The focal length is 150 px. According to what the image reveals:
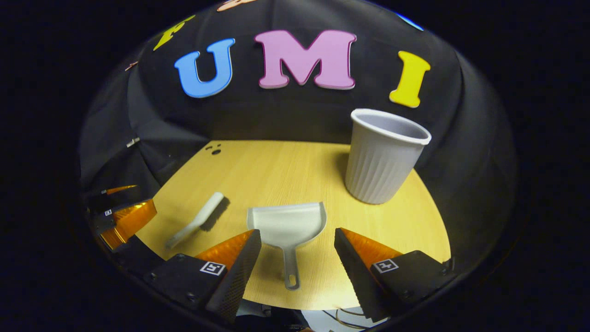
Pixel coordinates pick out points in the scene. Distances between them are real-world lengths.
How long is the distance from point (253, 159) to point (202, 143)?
0.435 metres

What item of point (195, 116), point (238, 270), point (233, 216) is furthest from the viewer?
point (195, 116)

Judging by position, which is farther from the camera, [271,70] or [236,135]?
[236,135]

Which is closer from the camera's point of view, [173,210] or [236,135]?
[173,210]

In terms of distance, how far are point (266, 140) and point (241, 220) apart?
516 millimetres

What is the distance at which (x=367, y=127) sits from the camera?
0.272m

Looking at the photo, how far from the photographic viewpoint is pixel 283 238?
32.3 centimetres

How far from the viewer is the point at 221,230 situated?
13.31 inches

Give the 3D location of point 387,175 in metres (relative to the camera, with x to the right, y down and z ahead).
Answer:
(0.226, 0.016, 0.308)

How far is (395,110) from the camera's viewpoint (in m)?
0.474

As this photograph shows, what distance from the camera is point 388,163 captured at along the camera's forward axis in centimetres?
28.5

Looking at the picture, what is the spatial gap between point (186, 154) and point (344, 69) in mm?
953

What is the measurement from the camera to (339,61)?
353 millimetres

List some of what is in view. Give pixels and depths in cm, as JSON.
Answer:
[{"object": "bin", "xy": [383, 157], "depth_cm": 28.3}, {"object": "dustpan", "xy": [287, 226], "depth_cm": 35.5}, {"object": "broom", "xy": [198, 220], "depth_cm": 30.9}]

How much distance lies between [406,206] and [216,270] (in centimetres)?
53.5

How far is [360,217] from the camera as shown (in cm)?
36.8

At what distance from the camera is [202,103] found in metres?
0.540

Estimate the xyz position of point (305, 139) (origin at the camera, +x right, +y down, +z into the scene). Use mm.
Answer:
(53, -175, 725)
